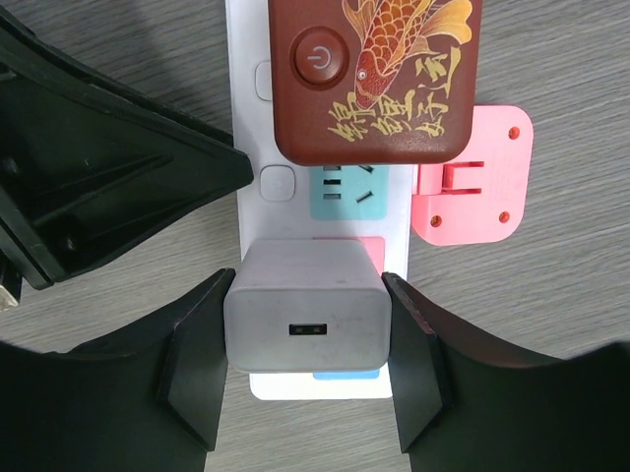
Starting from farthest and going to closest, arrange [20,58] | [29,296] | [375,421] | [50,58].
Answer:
[375,421] > [29,296] > [50,58] > [20,58]

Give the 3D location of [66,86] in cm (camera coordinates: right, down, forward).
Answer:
(-6.9, -4.1, 10.6)

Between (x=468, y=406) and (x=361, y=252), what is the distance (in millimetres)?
92

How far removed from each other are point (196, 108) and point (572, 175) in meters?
0.196

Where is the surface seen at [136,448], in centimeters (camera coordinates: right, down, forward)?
(-3.3, 3.9, 7.0)

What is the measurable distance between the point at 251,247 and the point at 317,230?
32 mm

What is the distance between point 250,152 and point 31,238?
84mm

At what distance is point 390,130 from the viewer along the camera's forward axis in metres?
0.111

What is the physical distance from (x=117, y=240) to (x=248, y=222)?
54 millimetres

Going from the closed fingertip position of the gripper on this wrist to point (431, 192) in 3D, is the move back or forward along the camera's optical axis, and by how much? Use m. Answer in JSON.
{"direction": "forward", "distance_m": 0.028}

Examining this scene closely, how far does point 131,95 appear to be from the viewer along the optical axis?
0.141 meters

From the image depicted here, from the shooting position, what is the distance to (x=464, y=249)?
211mm

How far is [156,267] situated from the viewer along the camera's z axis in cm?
20.8

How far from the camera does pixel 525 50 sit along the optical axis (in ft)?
0.602

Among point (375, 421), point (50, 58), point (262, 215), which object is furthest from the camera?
point (375, 421)

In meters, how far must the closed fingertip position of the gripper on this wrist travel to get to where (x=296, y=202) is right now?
0.038

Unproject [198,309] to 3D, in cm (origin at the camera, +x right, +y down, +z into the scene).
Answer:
(-3.1, 1.9, 10.1)

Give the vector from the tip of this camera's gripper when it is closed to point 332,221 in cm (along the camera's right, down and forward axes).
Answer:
(1.0, -2.4, 2.2)

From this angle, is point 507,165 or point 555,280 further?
point 555,280

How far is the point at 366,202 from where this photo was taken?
169 millimetres

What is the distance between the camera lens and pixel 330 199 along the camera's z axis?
0.168 meters

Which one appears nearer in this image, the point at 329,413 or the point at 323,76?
the point at 323,76

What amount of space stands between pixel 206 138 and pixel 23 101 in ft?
0.179

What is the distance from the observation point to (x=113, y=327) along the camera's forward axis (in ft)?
0.712

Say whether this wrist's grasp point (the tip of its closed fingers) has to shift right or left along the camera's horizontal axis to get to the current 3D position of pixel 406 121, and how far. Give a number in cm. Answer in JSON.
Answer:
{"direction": "right", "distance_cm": 2.9}

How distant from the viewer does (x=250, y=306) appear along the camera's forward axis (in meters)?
0.118

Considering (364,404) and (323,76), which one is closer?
(323,76)
